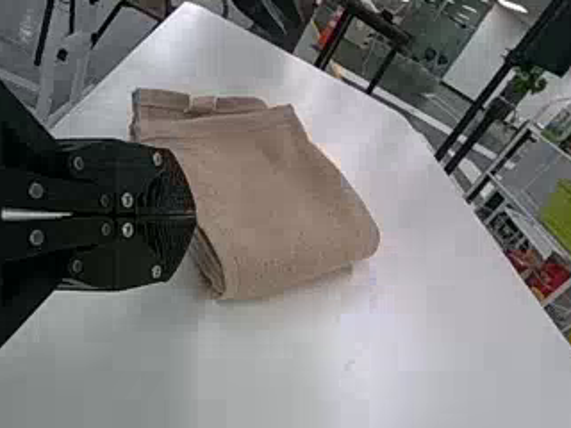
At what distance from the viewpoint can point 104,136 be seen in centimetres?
36.6

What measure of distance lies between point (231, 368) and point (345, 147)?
1.513 feet

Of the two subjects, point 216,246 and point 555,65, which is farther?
point 555,65

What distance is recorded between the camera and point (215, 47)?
0.708 metres

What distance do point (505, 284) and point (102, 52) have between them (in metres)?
2.497

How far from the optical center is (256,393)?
0.240 metres

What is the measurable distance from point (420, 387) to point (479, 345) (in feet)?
0.381

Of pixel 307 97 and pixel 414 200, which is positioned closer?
pixel 414 200

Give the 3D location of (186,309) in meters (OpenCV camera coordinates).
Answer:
(-0.065, 0.064, 0.266)

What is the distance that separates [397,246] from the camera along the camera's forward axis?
45.4 cm

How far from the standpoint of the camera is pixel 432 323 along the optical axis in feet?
1.208

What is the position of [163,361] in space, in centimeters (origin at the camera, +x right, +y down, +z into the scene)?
(-7.0, 8.5, 23.2)

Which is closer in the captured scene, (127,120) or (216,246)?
(216,246)

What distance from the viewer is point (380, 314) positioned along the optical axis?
0.347 m

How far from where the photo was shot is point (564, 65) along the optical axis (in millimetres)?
1774

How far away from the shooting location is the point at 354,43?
6.443 m

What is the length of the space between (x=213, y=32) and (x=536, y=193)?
189.8 cm
